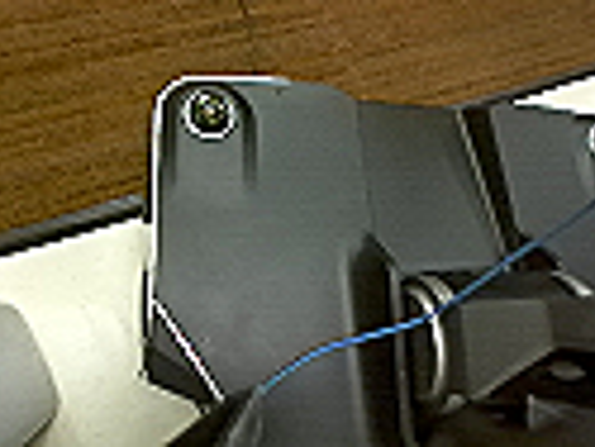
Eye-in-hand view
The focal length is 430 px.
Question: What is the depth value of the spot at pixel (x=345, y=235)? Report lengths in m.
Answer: 0.463 meters.

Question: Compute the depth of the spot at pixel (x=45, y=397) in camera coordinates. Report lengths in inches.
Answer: 22.8 inches.

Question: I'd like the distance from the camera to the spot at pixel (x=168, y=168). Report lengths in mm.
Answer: 451 millimeters.

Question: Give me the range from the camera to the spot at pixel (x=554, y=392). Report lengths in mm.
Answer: 292 millimeters.

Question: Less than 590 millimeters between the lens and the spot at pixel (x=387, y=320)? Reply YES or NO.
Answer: YES.

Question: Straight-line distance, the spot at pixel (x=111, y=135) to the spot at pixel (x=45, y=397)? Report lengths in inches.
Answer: 15.8 inches.

